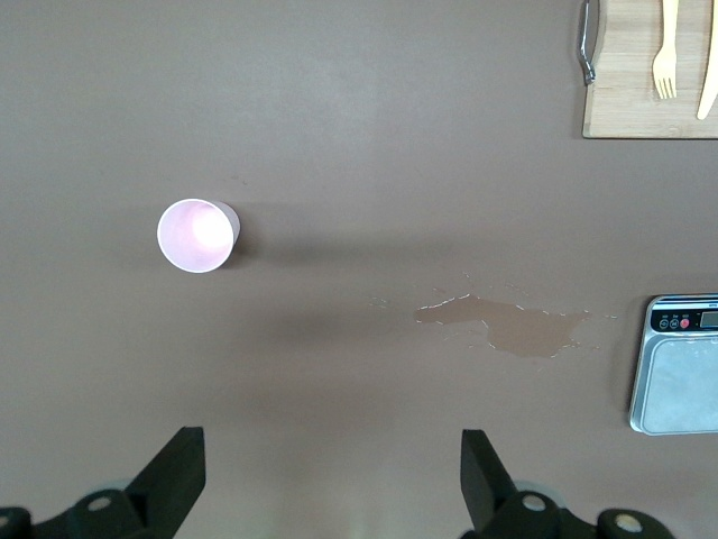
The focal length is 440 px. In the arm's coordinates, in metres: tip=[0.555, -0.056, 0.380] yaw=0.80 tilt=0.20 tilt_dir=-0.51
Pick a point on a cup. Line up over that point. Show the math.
Cup: pixel (198, 230)
Where the gripper would land: (337, 237)
Error right in the picture ≈ -0.163 m
Error up in the picture ≈ 0.016 m
Picture right, in the arm's axes = (cos(yaw), sin(yaw)) = (cos(0.80), sin(0.80)) = (0.697, 0.717)
Picture up, in the arm's axes = (-sin(yaw), cos(yaw)) = (-0.717, 0.697)
Move = error right * picture right + error up * picture up = -0.163 * (0.697, 0.717) + 0.016 * (-0.717, 0.697) = (-0.125, -0.106) m
Target = tip + move = (0.555, -0.056) + (-0.125, -0.106) = (0.430, -0.162) m
Length of the move = sqrt((-0.125)^2 + (-0.106)^2) = 0.164 m
Lined up to begin with (within 0.02 m)? 0.164 >= 0.02, so no
